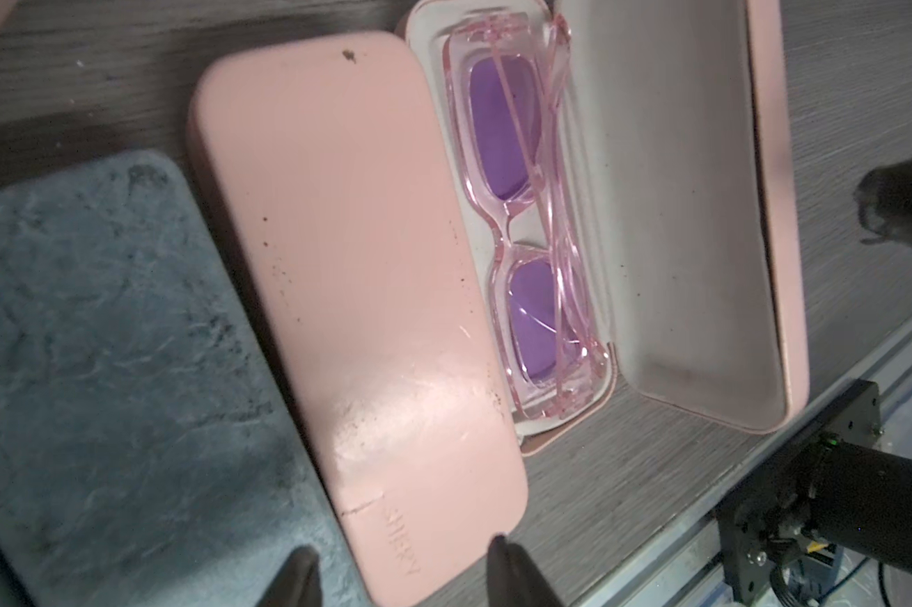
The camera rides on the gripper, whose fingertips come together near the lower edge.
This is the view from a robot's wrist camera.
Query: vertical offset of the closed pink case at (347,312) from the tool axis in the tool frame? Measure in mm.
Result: up: 29 millimeters
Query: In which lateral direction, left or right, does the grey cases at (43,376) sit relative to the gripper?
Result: left
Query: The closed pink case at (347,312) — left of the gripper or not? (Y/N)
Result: Y
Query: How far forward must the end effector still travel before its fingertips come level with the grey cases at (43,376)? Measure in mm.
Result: 19 millimeters
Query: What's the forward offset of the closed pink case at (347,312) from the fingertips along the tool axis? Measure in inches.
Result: 2.1 inches
